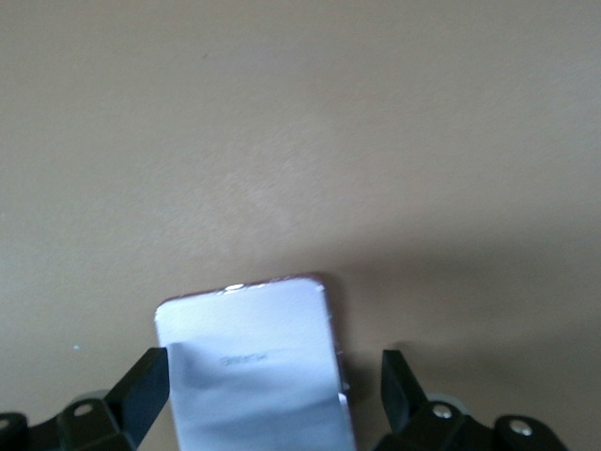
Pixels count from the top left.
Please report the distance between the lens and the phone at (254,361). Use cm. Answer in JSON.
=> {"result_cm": 15.1}
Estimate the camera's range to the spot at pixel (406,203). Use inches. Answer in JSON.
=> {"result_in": 6.2}
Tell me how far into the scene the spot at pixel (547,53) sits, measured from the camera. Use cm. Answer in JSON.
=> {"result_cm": 15.2}
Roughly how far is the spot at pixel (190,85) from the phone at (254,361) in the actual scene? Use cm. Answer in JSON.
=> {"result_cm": 13.0}
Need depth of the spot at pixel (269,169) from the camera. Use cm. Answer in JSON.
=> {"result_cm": 16.6}
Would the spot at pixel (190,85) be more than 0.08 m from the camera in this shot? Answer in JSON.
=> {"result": true}
